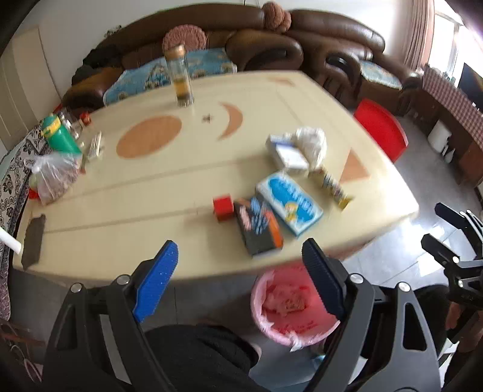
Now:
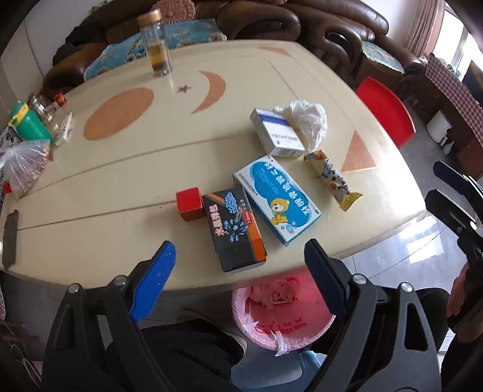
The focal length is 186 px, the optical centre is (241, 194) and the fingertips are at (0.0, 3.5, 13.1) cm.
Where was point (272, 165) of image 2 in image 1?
[284, 177]
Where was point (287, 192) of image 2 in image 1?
[296, 197]
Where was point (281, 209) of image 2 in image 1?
[292, 210]
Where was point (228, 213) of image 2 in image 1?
[253, 214]
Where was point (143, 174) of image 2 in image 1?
[180, 187]
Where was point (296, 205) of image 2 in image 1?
[303, 207]
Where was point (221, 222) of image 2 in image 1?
[249, 220]
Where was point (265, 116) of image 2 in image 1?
[277, 142]
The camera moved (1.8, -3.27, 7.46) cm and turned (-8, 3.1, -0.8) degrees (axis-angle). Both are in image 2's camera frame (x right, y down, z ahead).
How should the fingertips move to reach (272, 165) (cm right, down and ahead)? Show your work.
Same point in image 1: (284, 177)
Lens distortion: too large to triangulate
Estimated depth ≈ 24.8 cm
Right of the camera = (x - centre x) * depth / focal length = (272 - 241) * 24.8 / 186 = 4.1 cm
Down from the camera = (y - centre y) * depth / focal length = (165 - 194) * 24.8 / 186 = -3.9 cm
Offset = (right, down, depth) - fingertips = (4.1, -3.9, 24.8) - (0.0, 3.5, 13.1) = (4.1, -7.4, 11.7) cm
Between the fingers? no
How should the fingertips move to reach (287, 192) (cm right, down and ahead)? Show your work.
Same point in image 1: (296, 197)
Lens distortion: small
Corrected for the turn = (296, 197) rotated by (8, -3.1, 0.8) degrees = (286, 172)
Disparity in y = 172 - 192 = -20 px
Pixels from centre = 172 - 194 = -22 px
Depth = (focal length * move down - pixels from centre * move ahead) / disparity = (186 * (-3.27) - (-22) * 7.46) / (-20) = (-608.22 - (-164.12)) / (-20) = -444.1 / (-20) = 22.2 cm
Right of the camera = (x - centre x) * depth / focal length = (287 - 241) * 22.2 / 186 = 5.5 cm
Down from the camera = (y - centre y) * depth / focal length = (192 - 194) * 22.2 / 186 = -0.2 cm
Offset = (right, down, depth) - fingertips = (5.5, -0.2, 22.2) - (0.0, 3.5, 13.1) = (5.5, -3.7, 9.1) cm
Between the fingers? no
